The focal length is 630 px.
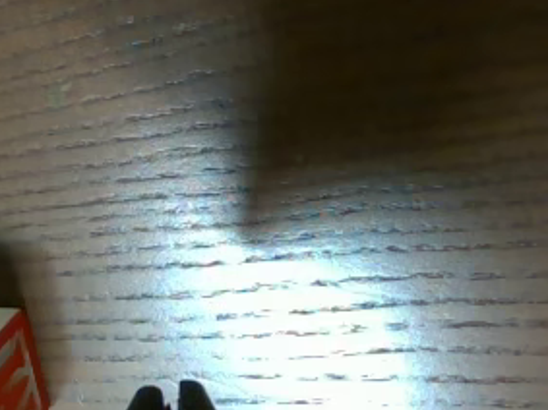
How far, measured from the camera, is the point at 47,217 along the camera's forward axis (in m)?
0.12

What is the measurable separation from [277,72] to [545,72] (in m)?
0.04

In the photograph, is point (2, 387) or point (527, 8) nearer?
point (527, 8)

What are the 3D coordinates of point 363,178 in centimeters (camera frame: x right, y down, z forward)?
(1.5, -0.4, 11.2)

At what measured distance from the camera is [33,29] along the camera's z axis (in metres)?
0.11

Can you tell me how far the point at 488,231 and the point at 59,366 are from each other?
0.09 metres

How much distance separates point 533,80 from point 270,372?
7.1 centimetres

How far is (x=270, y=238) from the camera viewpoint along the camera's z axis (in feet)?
0.39

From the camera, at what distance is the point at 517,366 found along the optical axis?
0.12 metres

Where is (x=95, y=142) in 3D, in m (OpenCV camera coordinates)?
(-0.034, -0.012, 0.116)

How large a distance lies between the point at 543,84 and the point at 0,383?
0.11m

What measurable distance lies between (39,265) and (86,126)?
0.111 feet

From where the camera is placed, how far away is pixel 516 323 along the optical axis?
11.8 centimetres

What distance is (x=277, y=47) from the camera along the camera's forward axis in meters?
0.11

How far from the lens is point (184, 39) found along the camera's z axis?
10.7 centimetres

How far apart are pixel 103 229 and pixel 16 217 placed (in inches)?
0.76

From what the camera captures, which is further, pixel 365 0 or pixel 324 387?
pixel 324 387

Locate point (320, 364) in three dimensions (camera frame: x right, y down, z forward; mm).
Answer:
(9, 31, 127)

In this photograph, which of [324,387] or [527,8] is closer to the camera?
[527,8]

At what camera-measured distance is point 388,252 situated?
0.12m

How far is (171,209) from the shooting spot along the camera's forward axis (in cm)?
11.9
